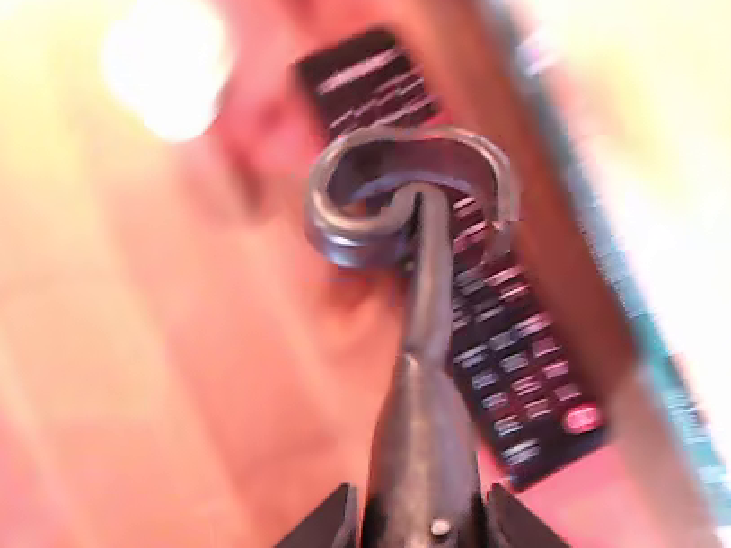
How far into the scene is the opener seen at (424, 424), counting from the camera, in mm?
122 millimetres
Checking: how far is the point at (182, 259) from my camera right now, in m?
0.303 metres
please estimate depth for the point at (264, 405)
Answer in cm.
29.5 centimetres
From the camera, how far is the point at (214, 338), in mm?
299 millimetres
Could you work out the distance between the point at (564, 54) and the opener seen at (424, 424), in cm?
10.3 centimetres
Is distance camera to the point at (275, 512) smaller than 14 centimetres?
nope
